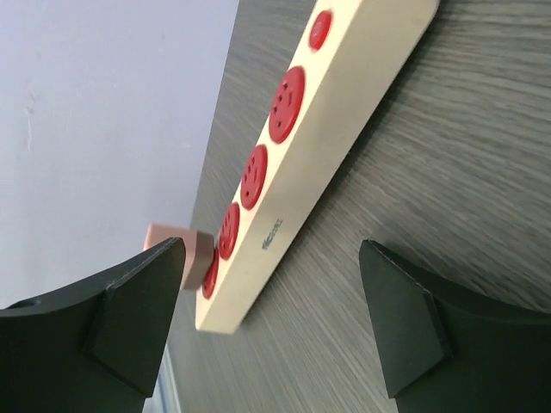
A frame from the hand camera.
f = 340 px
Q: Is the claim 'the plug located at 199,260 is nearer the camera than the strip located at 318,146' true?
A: no
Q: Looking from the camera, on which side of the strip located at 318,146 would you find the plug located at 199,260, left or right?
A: left
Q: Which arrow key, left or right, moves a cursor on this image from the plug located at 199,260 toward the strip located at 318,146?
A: right
